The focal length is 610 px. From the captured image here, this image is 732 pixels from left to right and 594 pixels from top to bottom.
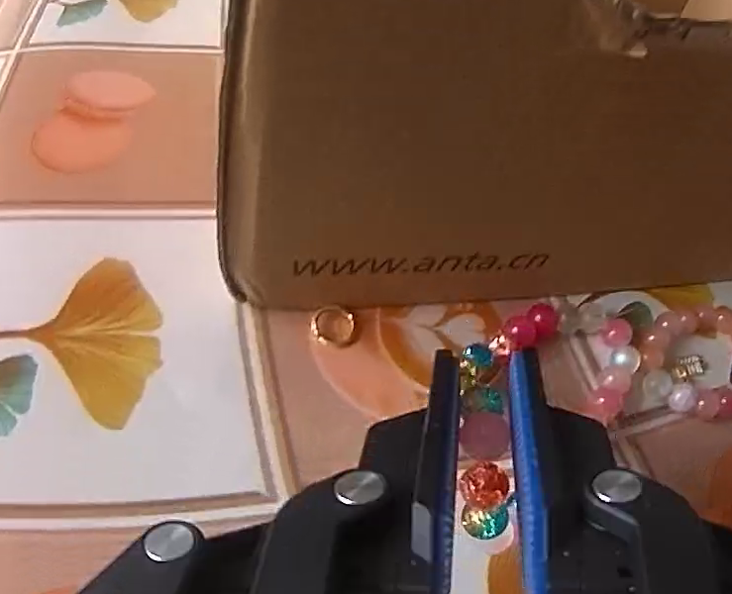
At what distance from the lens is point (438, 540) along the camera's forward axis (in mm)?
76

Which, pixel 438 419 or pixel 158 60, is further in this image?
pixel 158 60

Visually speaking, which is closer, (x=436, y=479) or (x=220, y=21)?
(x=436, y=479)

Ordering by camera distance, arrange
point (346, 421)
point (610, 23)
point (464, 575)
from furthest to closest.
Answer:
point (346, 421) > point (464, 575) > point (610, 23)

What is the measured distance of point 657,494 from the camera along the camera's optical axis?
0.07m

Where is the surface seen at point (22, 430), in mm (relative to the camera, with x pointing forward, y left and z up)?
(140, 91, -37)

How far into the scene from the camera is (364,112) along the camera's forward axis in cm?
12.6

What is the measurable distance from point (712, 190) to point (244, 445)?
0.519 ft

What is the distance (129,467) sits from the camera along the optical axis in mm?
141

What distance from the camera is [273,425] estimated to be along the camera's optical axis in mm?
157

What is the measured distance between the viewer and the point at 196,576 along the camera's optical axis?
0.224 ft

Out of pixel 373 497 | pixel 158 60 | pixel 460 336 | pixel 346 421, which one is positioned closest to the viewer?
pixel 373 497

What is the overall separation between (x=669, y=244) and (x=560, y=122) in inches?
3.15

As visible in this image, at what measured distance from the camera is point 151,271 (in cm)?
17.7

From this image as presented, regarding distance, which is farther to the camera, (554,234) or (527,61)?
(554,234)

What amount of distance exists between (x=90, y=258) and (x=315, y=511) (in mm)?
131

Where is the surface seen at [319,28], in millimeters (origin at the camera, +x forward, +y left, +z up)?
(107, 10, 50)

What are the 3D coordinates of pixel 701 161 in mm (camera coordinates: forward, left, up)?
(155, -97, 38)

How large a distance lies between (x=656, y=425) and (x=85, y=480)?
16.5 cm

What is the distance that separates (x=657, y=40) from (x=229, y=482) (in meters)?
0.15

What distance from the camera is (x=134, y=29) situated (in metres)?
0.25

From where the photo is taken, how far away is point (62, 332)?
0.16m

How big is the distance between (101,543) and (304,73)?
0.381ft
